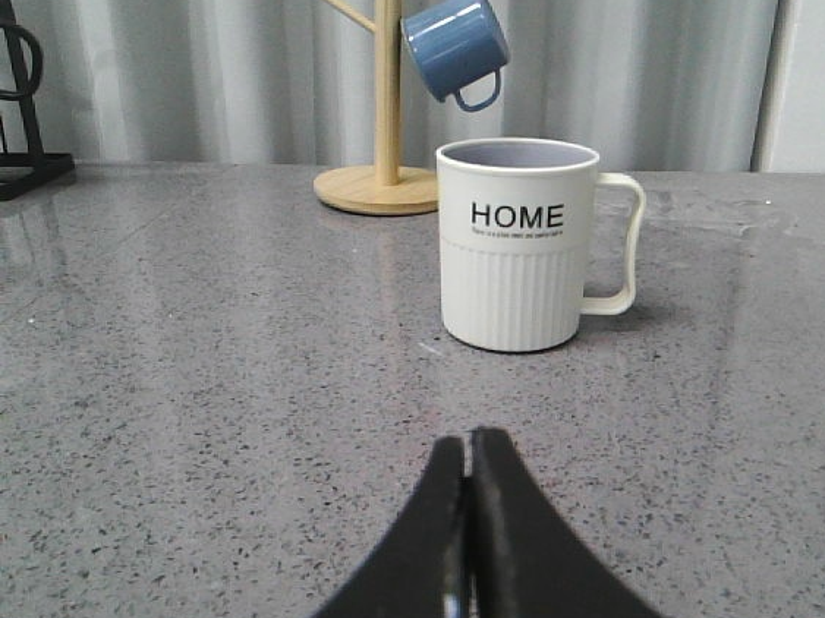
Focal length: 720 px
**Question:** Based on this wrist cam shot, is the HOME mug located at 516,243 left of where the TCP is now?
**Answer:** no

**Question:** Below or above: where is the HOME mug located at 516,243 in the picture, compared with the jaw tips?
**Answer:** above

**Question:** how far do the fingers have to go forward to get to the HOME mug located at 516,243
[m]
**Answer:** approx. 0.221 m

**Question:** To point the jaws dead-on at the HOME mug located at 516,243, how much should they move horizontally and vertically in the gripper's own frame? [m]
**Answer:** right 0.022 m and down 0.024 m

